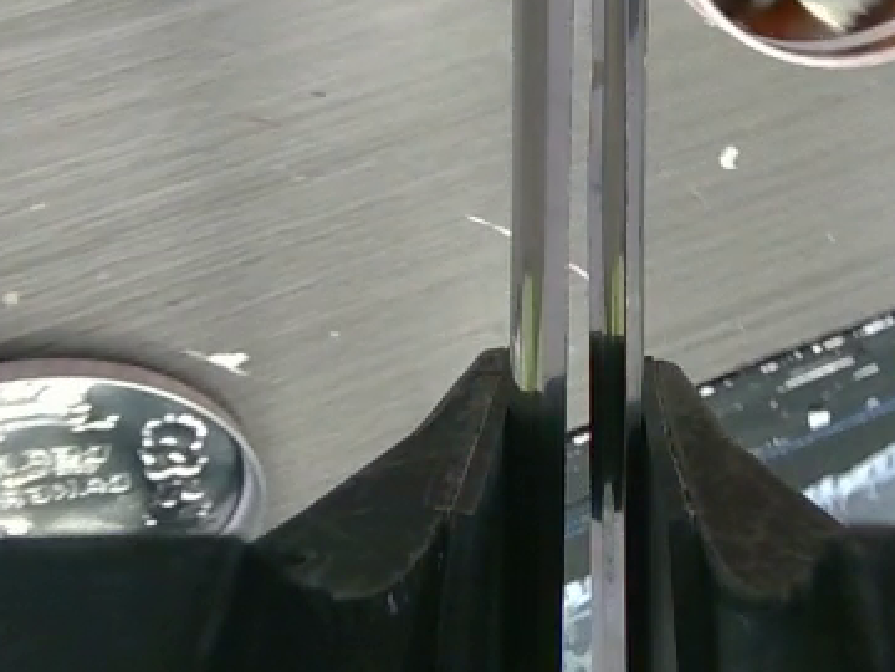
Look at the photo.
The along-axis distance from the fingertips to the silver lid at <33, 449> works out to 2.9 inches.
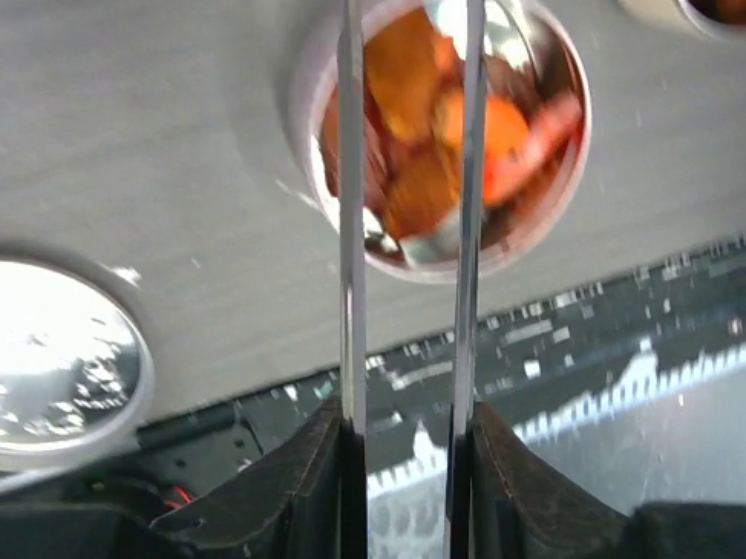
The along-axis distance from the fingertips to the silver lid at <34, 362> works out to 4.8 inches.
